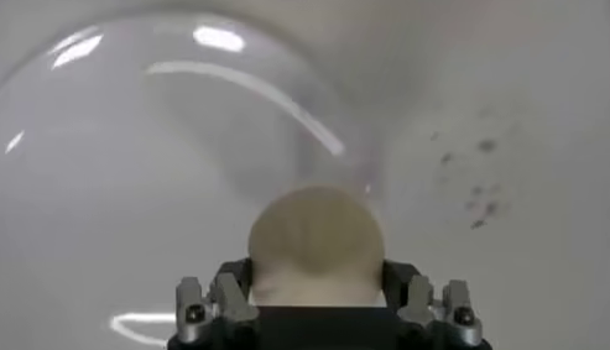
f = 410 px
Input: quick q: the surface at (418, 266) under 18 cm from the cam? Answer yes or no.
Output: No
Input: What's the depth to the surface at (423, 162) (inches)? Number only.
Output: 14.2
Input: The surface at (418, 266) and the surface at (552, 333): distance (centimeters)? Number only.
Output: 13.6
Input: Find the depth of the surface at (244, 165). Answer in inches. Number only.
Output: 13.1
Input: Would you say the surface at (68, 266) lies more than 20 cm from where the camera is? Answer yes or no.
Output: Yes
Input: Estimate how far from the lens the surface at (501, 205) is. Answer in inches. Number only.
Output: 14.4
